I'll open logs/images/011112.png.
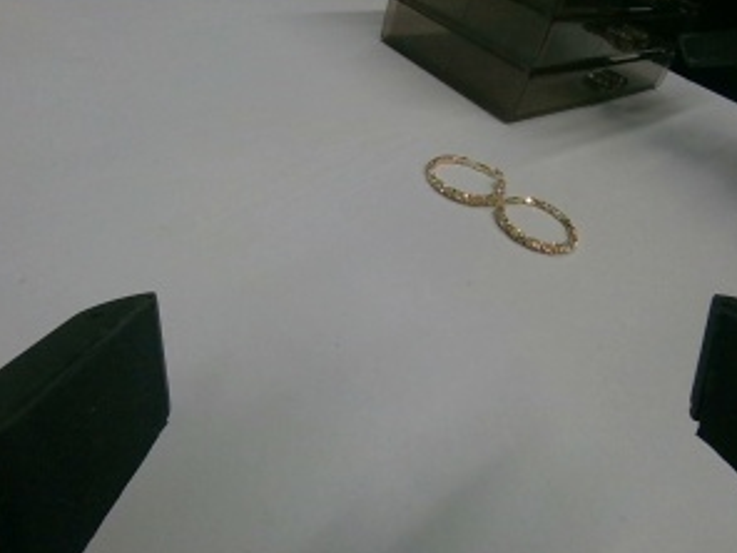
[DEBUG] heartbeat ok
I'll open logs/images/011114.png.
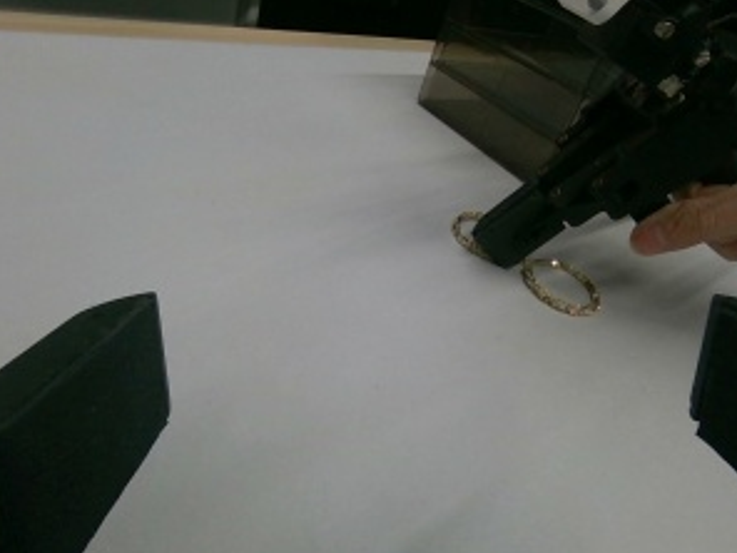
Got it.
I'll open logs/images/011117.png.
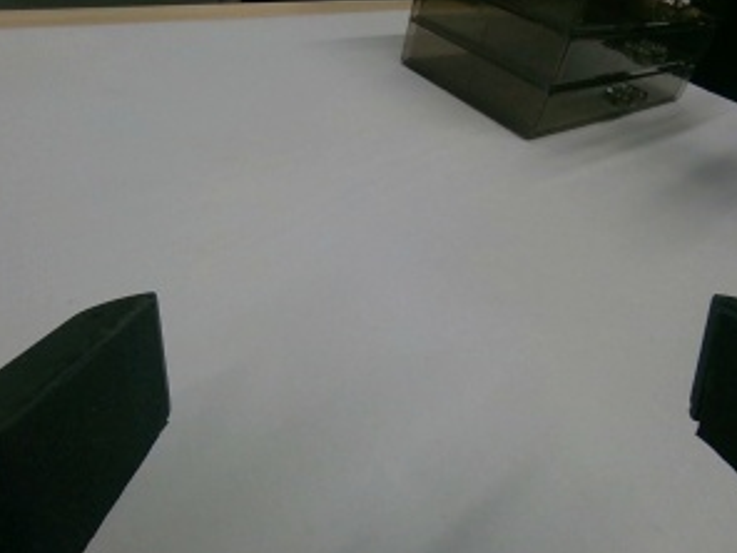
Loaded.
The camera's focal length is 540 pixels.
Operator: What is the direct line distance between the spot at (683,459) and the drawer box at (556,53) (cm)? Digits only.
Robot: 24.6
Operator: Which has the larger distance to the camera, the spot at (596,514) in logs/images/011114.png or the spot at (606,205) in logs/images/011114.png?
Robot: spot at (606,205) in logs/images/011114.png
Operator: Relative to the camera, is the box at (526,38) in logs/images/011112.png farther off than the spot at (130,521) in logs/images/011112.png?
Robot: Yes
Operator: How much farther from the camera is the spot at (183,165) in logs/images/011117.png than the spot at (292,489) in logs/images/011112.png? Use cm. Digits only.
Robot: 11.5
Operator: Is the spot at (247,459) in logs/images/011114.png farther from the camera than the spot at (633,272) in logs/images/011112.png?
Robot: No
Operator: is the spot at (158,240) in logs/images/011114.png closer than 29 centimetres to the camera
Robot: Yes
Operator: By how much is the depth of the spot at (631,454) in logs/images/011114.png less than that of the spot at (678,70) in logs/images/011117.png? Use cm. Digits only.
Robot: 23.5
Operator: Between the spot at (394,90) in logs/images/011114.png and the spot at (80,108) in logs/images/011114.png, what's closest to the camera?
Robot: spot at (80,108) in logs/images/011114.png
